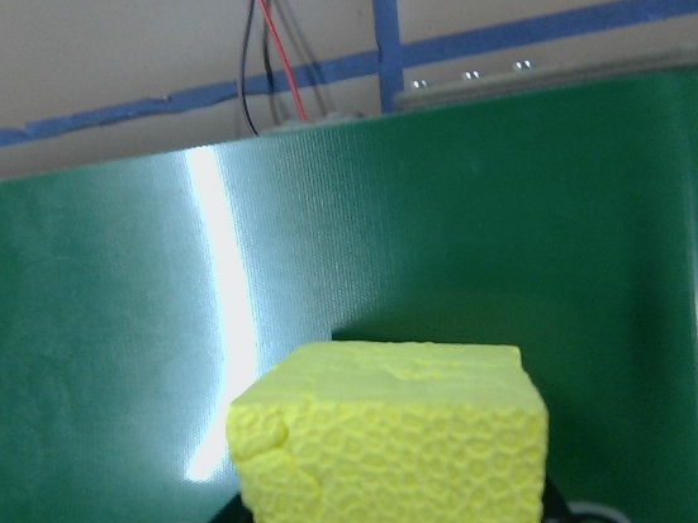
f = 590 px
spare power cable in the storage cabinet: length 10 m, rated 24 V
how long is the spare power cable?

The spare power cable is 10 m long.

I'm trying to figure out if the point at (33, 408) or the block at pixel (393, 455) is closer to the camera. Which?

the block at pixel (393, 455)

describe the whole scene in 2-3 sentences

A bumpy yellow block fills the bottom middle of the view, in front of a dark green surface with a bright streak of reflected light on the left. Past the far edge of the green surface there's a beige area with strips of blue tape. A red wire and a dark wire come down to that edge, and a few shiny bolt-like bits show on a strip further right.

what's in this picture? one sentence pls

A textured yellow block sits close to the camera over a green surface, with blue tape and a couple of thin wires behind it.

